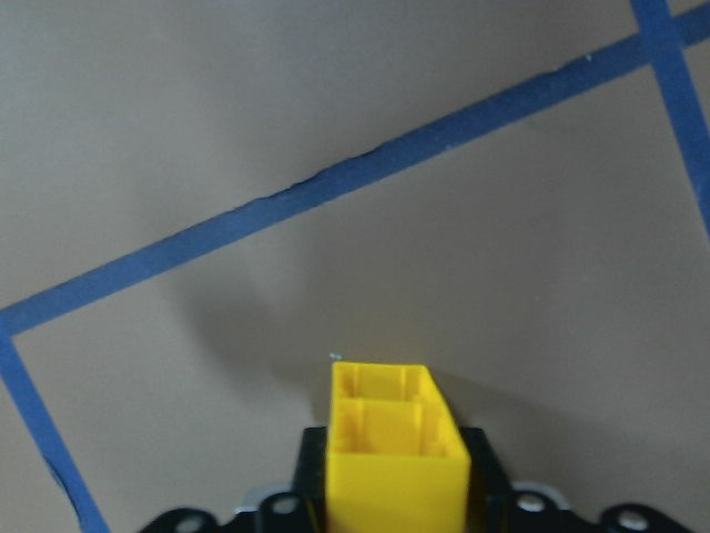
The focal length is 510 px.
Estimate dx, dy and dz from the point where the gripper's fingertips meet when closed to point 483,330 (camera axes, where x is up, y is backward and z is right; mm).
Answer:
(36, -14, 30)

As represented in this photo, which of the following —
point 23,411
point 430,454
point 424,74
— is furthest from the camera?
point 23,411

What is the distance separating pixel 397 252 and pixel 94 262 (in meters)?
0.104

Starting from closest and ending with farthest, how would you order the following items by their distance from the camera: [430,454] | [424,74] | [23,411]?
[430,454] < [424,74] < [23,411]

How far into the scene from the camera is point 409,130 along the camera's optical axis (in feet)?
0.546

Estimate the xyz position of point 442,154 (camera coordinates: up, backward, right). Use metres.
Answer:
(0.036, -0.167, 0.027)

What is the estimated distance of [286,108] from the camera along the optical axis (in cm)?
16.7

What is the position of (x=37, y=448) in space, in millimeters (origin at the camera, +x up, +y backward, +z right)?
(-67, -188, -119)

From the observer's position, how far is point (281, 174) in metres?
0.170

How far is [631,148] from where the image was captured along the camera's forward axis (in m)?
0.165

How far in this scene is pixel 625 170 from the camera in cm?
16.6

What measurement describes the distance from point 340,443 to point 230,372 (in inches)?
2.54

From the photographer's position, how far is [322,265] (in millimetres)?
174

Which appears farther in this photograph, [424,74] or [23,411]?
[23,411]

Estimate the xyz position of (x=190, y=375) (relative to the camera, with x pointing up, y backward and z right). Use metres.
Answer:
(-0.039, -0.181, -0.060)

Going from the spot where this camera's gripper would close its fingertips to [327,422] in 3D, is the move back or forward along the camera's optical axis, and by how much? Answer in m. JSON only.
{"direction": "forward", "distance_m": 0.021}

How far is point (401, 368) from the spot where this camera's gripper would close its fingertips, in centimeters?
2.7

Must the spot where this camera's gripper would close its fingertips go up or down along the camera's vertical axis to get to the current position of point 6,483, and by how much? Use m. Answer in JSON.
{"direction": "down", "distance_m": 0.023}

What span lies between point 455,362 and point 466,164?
6.7 cm

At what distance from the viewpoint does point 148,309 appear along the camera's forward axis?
0.179 metres

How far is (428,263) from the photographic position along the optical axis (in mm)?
172

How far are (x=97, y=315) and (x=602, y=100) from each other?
184 millimetres

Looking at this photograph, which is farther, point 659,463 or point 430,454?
point 659,463

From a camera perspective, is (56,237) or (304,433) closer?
(304,433)

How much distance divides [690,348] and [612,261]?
0.133 feet

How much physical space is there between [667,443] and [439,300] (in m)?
0.094

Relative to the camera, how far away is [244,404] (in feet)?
0.597
